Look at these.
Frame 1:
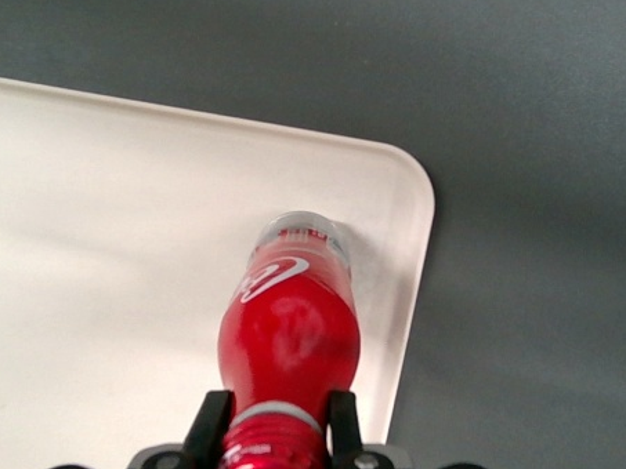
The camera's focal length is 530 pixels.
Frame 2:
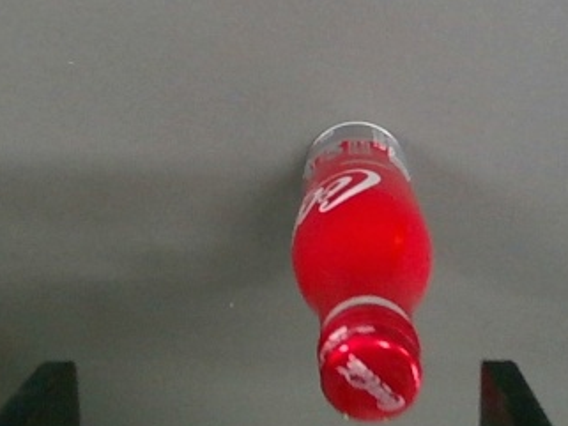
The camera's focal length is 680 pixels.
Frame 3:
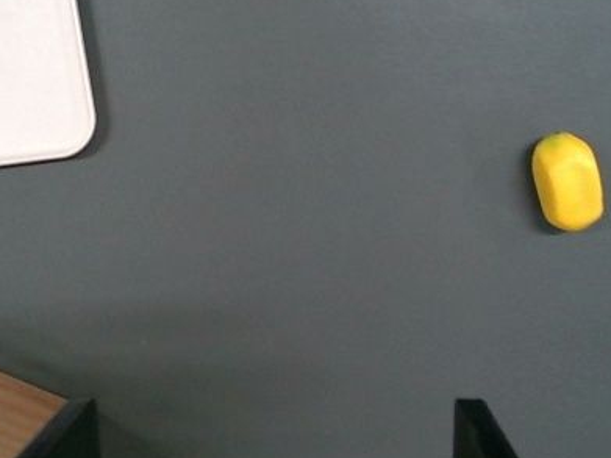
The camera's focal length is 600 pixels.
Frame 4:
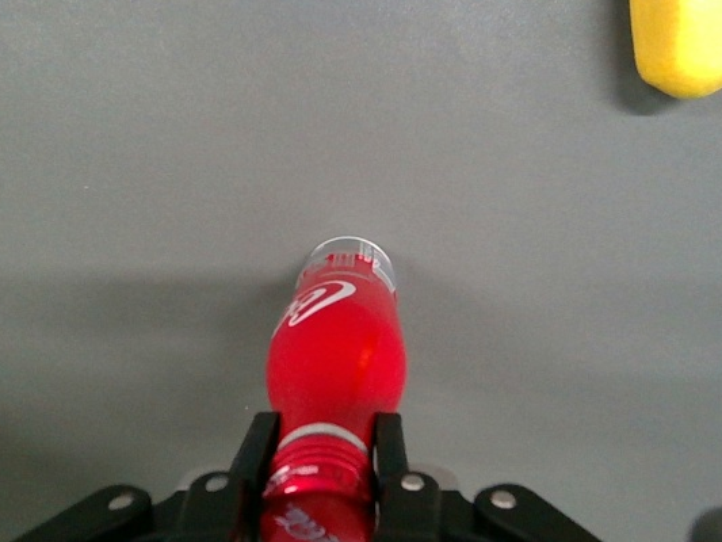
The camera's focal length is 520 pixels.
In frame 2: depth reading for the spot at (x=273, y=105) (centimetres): 35
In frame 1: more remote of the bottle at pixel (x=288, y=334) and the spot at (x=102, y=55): spot at (x=102, y=55)
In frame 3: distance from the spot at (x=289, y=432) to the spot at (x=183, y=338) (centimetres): 13
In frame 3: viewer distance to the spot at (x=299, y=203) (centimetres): 54
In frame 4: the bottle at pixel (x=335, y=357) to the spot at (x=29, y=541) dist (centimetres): 8
